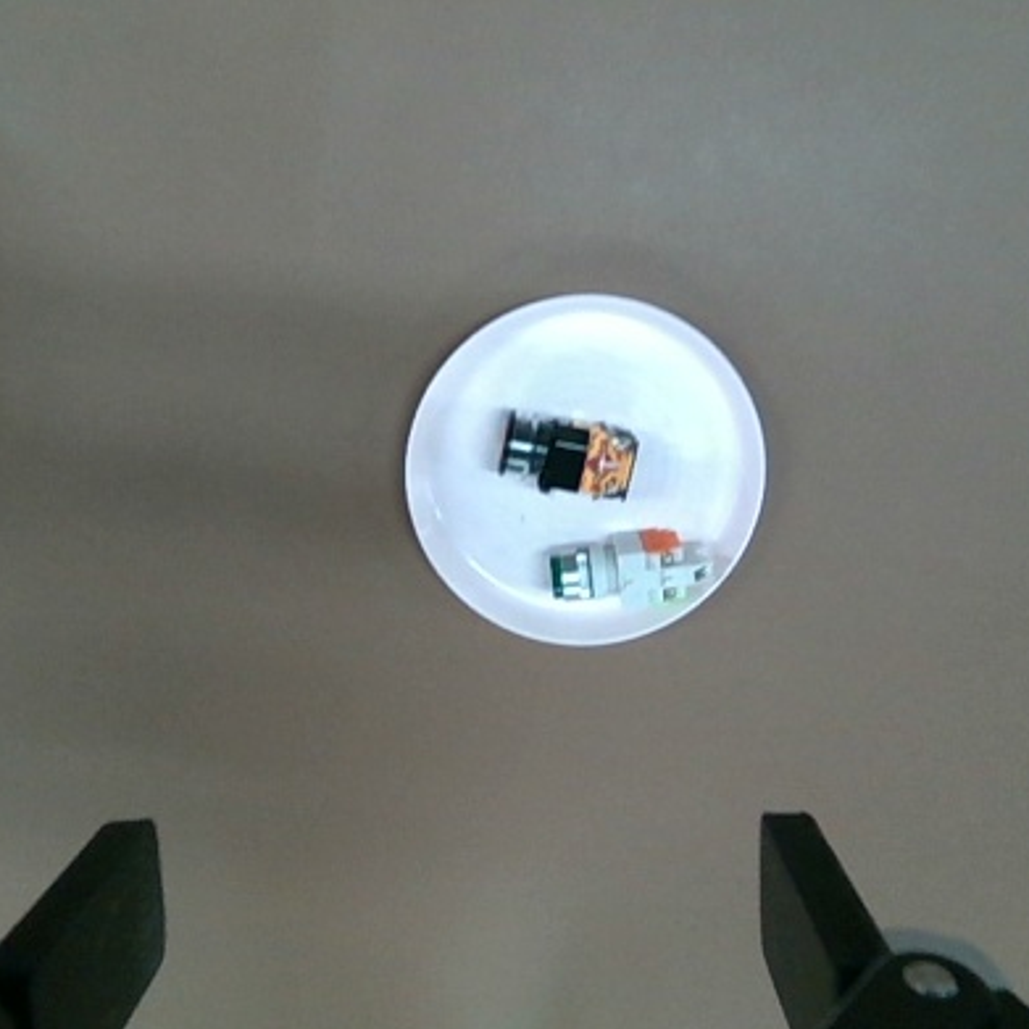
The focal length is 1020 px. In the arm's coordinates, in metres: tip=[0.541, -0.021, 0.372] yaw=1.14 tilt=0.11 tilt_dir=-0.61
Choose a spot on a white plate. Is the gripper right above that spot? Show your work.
White plate: at (582, 356)
Going straight down, the gripper lands at: (511, 425)
Gap right in the image ≈ 0.036 m
Gap up in the image ≈ 0.033 m
Image right, in the arm's axes = (cos(yaw), sin(yaw)) = (cos(1.14), sin(1.14)) = (0.418, 0.909)
Image up, in the arm's axes = (-sin(yaw), cos(yaw)) = (-0.909, 0.418)
Move = gap right × image right + gap up × image up = 0.036 × (0.418, 0.909) + 0.033 × (-0.909, 0.418) = (-0.015, 0.047) m
Target = tip + move = (0.541, -0.021) + (-0.015, 0.047) = (0.526, 0.026) m
Length of the move = √((-0.015)² + 0.047²) = 0.049 m
Lined up (within 0.02 m)? 0.049 ≥ 0.02, so no
